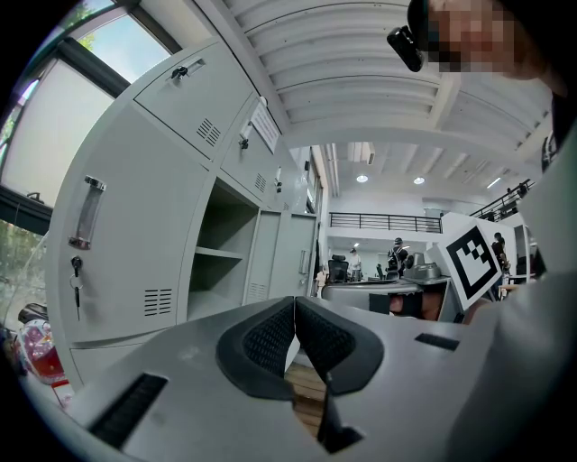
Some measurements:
Pixel (300, 141) or pixel (224, 229): which one is farther away from the camera?

pixel (300, 141)

I'm wondering how far pixel (224, 229) is from pixel (300, 141). I need it in cm. Round it. Leave out the unit.

158

How much distance lies between pixel (305, 300) and pixel (335, 202), point to point, in cm? Round it. Leave out the unit.

685

Estimate depth: pixel (335, 202). I need it in cm. Round it. Leave out the unit.

643

How far is pixel (378, 158) from where the picture was taken, in cm? Round it. Leave out the unit.

426

